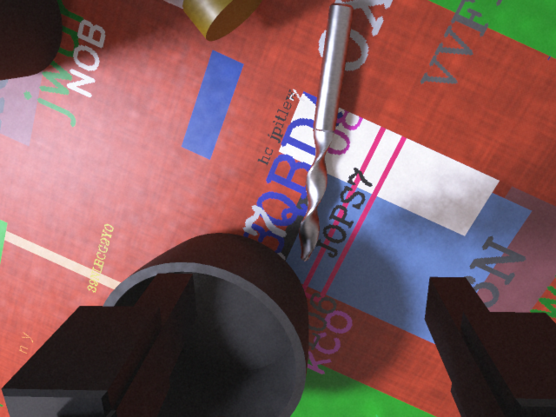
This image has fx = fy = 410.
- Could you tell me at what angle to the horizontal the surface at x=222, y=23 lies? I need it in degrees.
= 90
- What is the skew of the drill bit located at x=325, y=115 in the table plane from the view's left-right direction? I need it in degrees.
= 84
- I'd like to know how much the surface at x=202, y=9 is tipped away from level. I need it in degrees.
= 27
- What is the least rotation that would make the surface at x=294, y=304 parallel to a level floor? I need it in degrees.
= 85
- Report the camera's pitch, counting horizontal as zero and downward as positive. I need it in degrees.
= 69
